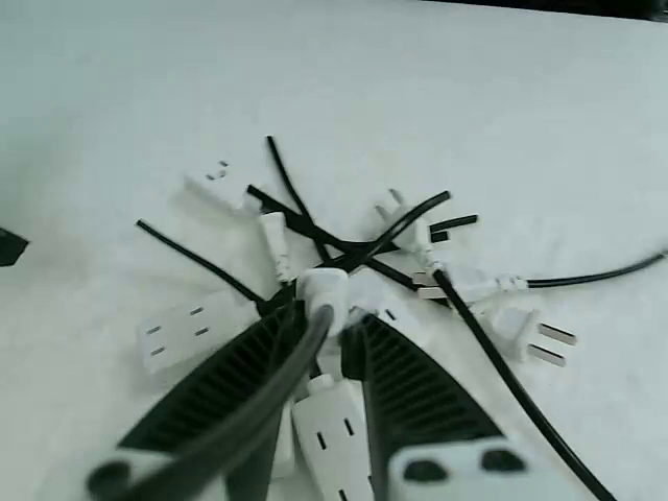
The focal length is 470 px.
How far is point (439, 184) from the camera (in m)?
0.276
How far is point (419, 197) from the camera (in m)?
0.272
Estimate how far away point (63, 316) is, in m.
0.246
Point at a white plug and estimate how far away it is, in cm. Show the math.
Position in the image: (189, 331)
Endpoints: (141, 351), (254, 309)
Size in the image = sqrt((254 - 141)^2 + (351 - 309)^2) = 121 px
Actual size: about 5.5 cm
Depth = focal length * actual size / size in the image = 470 * 5.5 / 121 = 21.4 cm
